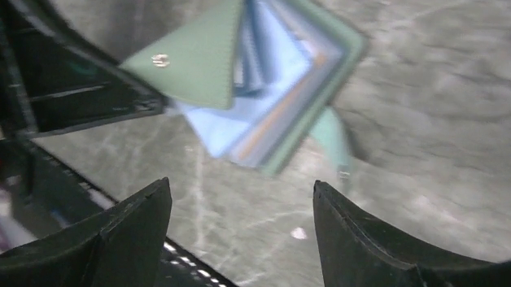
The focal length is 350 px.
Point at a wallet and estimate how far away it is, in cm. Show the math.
Pixel: (251, 67)
Endpoints: (203, 13), (349, 157)
Size in pixels = √((349 − 203)² + (157 − 13)²) = 205 px
Physical size ≈ 11.8 cm
Distance from the camera = focal length × physical size / size in pixels = 350 × 11.8 / 205 = 20.1 cm
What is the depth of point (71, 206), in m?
0.379
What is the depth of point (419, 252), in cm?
7.4
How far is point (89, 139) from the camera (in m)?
0.336
